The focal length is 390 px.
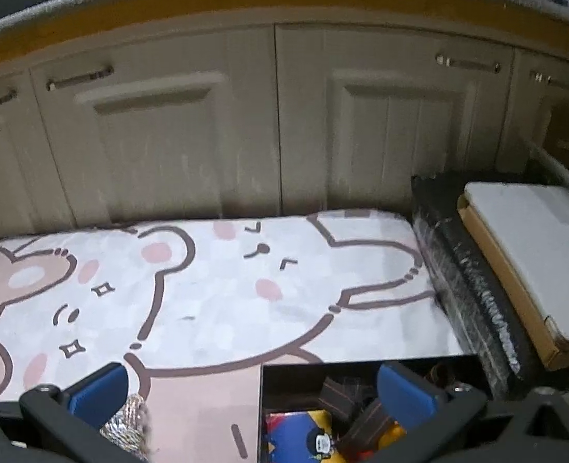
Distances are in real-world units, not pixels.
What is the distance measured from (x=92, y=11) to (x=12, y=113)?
0.708ft

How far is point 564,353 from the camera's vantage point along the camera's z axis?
252 mm

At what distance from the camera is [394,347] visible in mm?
387

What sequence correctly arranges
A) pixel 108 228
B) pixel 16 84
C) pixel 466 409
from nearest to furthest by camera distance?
1. pixel 466 409
2. pixel 16 84
3. pixel 108 228

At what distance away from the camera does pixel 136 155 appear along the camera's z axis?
0.528 m

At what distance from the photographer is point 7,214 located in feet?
1.840

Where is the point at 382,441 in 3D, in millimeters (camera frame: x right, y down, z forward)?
(76, 154, 253)

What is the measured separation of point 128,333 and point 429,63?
1.674 feet

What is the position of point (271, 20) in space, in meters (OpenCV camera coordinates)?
(-0.011, -0.259, 0.425)

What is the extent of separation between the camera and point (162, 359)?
0.375 meters

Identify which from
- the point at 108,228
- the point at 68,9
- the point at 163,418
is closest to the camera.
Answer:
the point at 163,418

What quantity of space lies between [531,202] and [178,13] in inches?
18.73

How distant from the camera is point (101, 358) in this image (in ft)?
1.221

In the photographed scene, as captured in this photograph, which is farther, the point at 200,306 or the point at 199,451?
the point at 200,306

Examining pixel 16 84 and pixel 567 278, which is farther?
pixel 16 84

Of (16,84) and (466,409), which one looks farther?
(16,84)

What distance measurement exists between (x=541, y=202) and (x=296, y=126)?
0.340 metres

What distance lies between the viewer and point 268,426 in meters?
0.286

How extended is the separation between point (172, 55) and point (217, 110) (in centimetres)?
9.8

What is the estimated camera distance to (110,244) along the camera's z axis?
53.5cm

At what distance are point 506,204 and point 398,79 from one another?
0.215 meters

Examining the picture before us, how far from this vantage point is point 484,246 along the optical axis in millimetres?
387

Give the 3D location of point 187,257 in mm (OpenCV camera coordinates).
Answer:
(-129, 34, 508)
